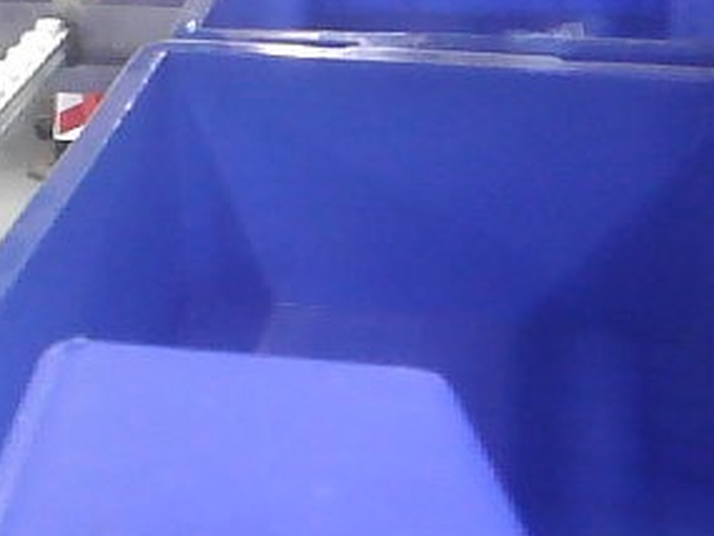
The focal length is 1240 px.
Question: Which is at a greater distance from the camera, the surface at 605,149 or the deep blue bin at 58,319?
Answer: The surface at 605,149

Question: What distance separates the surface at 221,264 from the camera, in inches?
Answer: Approx. 30.3 in

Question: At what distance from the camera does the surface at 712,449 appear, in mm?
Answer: Approx. 664 mm

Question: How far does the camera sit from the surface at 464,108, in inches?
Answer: Approx. 27.7 in

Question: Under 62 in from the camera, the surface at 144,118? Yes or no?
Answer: Yes

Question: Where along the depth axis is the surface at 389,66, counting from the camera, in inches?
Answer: Approx. 27.5 in

